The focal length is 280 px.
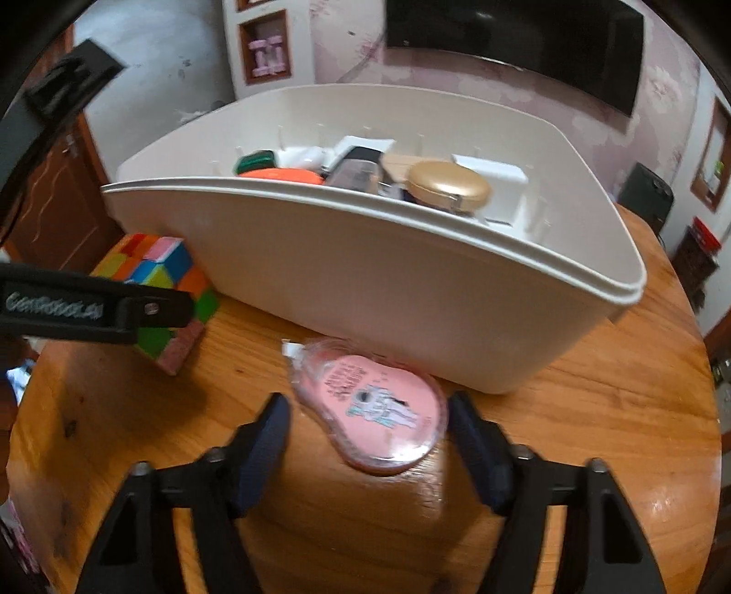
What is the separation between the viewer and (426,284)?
7.6 centimetres

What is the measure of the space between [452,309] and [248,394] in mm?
101

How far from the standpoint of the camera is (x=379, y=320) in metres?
0.102

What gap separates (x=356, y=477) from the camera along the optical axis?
0.338 ft

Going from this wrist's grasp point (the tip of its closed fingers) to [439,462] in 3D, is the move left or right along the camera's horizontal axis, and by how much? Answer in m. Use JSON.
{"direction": "right", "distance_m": 0.028}

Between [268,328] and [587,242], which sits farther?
[268,328]

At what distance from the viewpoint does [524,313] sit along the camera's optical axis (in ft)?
0.223

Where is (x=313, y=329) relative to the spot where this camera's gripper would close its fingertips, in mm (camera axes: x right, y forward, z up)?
(-28, 4, 33)

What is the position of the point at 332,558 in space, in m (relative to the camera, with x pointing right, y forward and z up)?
(-0.015, 0.082, -0.093)

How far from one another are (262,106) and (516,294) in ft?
1.095

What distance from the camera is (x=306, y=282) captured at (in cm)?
10.2

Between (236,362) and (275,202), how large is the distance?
0.092 m

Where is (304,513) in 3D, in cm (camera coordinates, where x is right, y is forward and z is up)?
(-2.6, 9.3, -7.7)

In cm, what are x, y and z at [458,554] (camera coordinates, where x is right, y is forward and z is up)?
(3.6, 8.1, -9.4)

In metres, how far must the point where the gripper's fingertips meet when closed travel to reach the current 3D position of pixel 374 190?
0.120

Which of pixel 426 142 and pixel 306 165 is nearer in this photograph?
pixel 306 165

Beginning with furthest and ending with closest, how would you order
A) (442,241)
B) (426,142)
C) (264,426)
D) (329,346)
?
(426,142), (329,346), (264,426), (442,241)

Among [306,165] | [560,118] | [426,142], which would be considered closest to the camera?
[306,165]

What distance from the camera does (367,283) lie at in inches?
3.43

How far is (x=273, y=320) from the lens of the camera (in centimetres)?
14.9

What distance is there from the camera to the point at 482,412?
118 millimetres

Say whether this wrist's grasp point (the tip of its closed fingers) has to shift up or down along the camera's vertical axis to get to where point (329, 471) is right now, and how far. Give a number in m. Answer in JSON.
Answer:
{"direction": "down", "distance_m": 0.025}

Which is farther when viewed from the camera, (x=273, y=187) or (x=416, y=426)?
(x=416, y=426)

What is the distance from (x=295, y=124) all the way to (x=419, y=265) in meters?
0.315

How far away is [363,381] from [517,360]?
0.193 feet

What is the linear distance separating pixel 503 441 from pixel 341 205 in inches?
3.39

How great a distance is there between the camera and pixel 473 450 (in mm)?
84
